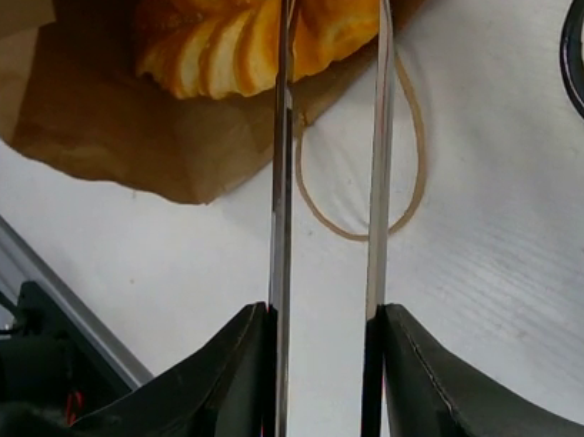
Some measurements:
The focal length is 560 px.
> Estimate how far from the lens the point at column 209, row 257 is. No need to be exact.
Approximately 39 cm
> Not the pixel distance, the real one: how far is the point at column 209, row 257 from the point at column 154, row 273? No need to be exact.
Approximately 6 cm
> Is it more than 40 cm from the camera to the point at column 257, row 84? Yes or no?
No
> What's the camera's distance to the point at column 479, row 330? No need to be exact.
Approximately 26 cm
> Hey, which is nearer the camera, the point at column 309, row 323 or the point at column 523, row 192?
The point at column 523, row 192
> Estimate how far from the lens the point at column 476, row 180 is. No need to be exact.
Approximately 26 cm
> What's the spatial distance between the point at column 257, row 84 and the point at column 479, row 330? No need to be exact.
Approximately 16 cm
